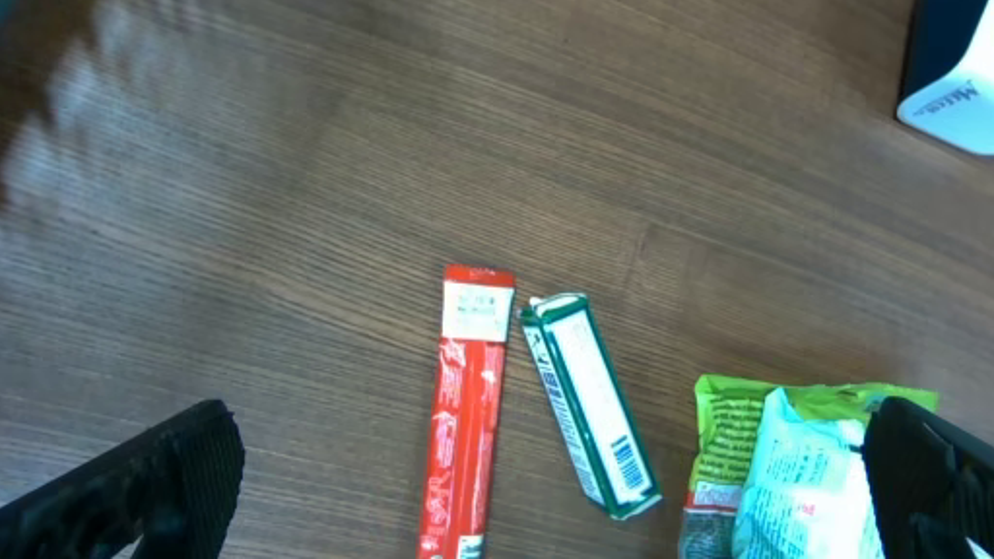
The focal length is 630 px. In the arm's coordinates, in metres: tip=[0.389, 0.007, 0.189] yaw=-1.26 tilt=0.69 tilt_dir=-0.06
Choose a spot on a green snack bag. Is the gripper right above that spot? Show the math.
Green snack bag: at (730, 396)
Where the gripper would land: (425, 361)
Offset right in the image ≈ 0.146 m
Offset up in the image ≈ -0.017 m
Image right, in the arm's axes = (cos(yaw), sin(yaw)) = (cos(-1.26), sin(-1.26)) = (0.306, -0.952)
Image up, in the arm's axes = (-sin(yaw), cos(yaw)) = (0.952, 0.306)
Move = offset right × image right + offset up × image up = 0.146 × (0.306, -0.952) + (-0.017) × (0.952, 0.306) = (0.028, -0.144) m
New position = tip + move = (0.389, 0.007) + (0.028, -0.144) = (0.417, -0.137) m
Length of the move = √(0.028² + (-0.144)²) = 0.147 m
Lined up (within 0.02 m)? 0.147 ≥ 0.02, so no
